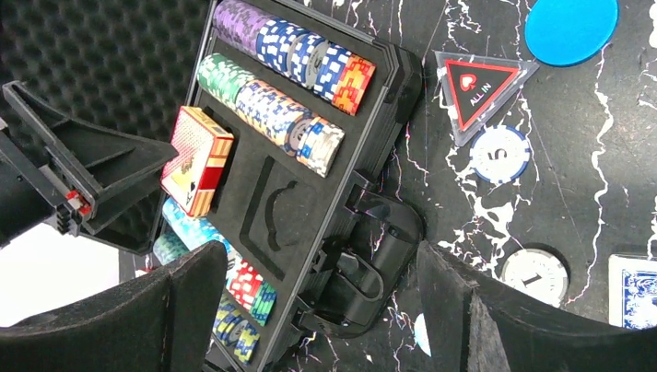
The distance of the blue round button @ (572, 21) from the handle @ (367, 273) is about 221 mm.
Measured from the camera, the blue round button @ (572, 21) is 240 mm away.
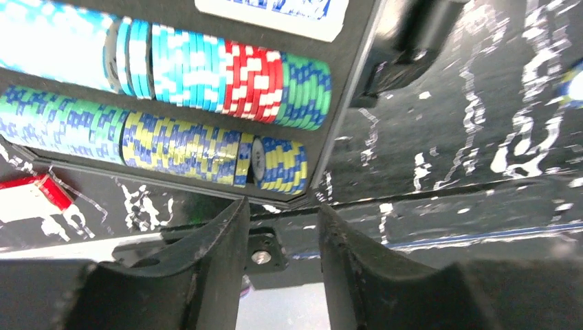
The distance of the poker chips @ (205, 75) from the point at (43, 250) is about 363 mm.
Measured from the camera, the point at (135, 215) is 309 mm away.
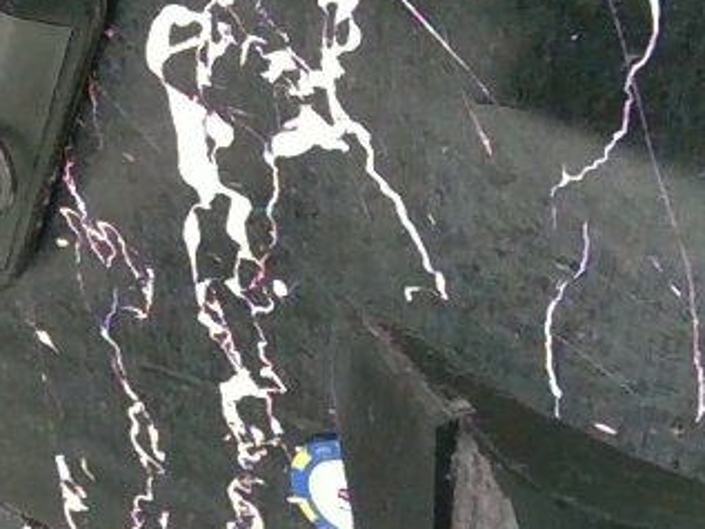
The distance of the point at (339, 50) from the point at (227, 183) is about 49 mm.
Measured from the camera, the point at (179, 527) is 318 mm away.
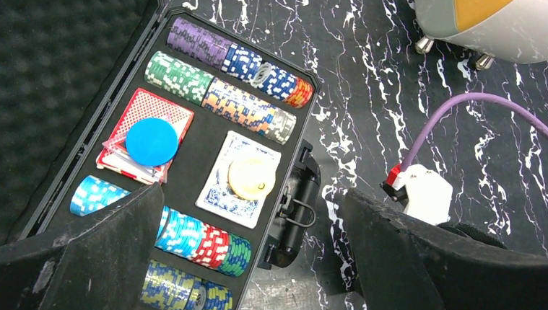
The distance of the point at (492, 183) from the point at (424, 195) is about 305 mm.
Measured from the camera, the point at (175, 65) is 332 mm away.
